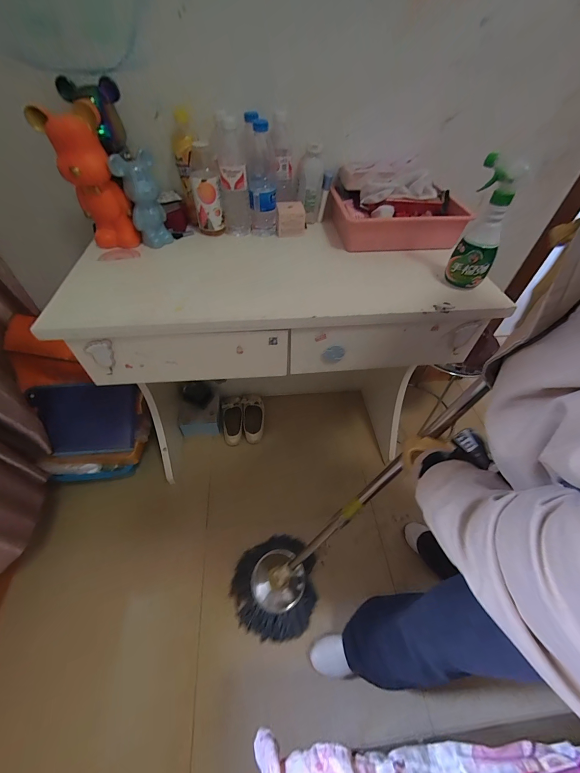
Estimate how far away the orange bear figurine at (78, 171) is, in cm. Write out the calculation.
Edge pixels: (59, 113), (135, 247)
Physical size ~ 33.2 cm
Size in pixels = sqrt((135 - 59)**2 + (247 - 113)**2) = 154 px
Focal length ~ 300 px
Distance = focal length * physical size / size in pixels = 300 * 33.2 / 154 = 64.7 cm
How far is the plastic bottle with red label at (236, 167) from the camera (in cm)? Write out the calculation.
Edge pixels: (226, 115), (239, 236)
Physical size ~ 29.0 cm
Size in pixels = sqrt((239 - 226)**2 + (236 - 115)**2) = 122 px
Distance = focal length * physical size / size in pixels = 300 * 29.0 / 122 = 71.3 cm
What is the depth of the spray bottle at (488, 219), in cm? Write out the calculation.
Edge pixels: (498, 153), (450, 286)
Physical size ~ 27.0 cm
Size in pixels = sqrt((498 - 450)**2 + (286 - 153)**2) = 141 px
Distance = focal length * physical size / size in pixels = 300 * 27.0 / 141 = 57.4 cm
